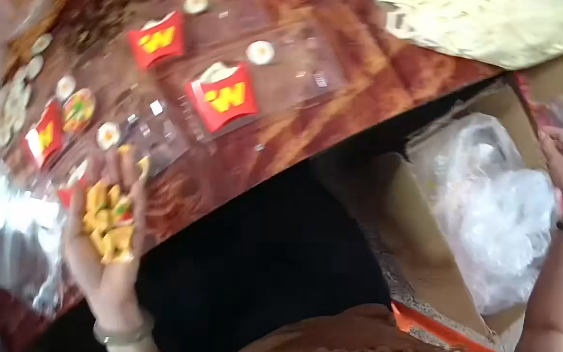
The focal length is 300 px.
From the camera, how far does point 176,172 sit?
351mm

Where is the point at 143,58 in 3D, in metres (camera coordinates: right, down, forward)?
(-0.198, -0.162, 0.358)

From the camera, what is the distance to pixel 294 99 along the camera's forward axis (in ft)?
1.242

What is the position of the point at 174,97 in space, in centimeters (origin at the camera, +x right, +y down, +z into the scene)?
(-14.1, -10.0, 35.6)

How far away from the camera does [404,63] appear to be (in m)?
0.405

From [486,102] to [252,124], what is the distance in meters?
0.828

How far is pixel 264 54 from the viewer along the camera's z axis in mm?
365

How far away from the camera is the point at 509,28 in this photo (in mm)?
328

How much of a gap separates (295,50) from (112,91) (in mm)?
258

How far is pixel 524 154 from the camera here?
734 mm

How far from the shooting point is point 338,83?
386 mm

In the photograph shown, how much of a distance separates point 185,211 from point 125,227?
0.383ft

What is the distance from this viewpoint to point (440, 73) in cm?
41.3

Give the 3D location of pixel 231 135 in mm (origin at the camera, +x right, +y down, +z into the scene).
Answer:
(-62, -50, 364)

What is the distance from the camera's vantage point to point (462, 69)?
0.421 meters
